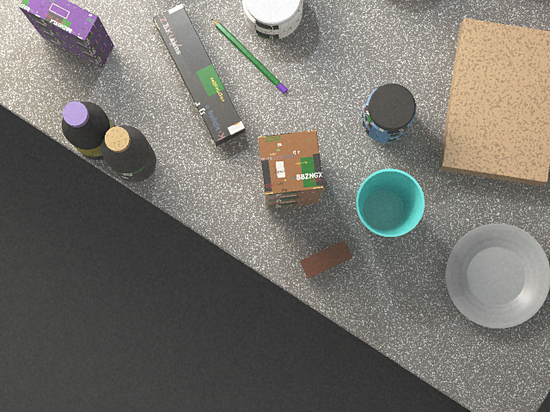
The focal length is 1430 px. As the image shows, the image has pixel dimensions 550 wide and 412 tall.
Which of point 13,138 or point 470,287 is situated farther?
point 13,138

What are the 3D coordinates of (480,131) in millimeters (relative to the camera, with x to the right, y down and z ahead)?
(279, -101, 1944)

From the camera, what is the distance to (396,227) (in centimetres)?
196.4

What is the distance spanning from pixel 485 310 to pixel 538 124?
0.263 m

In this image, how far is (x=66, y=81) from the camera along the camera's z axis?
199.5 centimetres

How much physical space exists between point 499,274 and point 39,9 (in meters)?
0.713

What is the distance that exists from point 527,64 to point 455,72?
0.097m

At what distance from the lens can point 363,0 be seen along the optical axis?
2006 mm

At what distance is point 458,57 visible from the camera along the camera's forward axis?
76.90 inches

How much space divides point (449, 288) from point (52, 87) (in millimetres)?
615

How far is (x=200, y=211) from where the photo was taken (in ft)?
6.495

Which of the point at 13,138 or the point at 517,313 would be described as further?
the point at 13,138

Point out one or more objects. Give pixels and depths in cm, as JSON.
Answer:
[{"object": "box", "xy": [70, 28], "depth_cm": 181.2}, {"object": "plate", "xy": [498, 275], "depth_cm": 196.9}]

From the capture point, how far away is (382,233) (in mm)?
1888

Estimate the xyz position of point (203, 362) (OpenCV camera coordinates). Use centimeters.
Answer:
(-13.4, 29.3, 268.1)

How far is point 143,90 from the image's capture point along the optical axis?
1994 millimetres

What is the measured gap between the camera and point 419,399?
105.37 inches
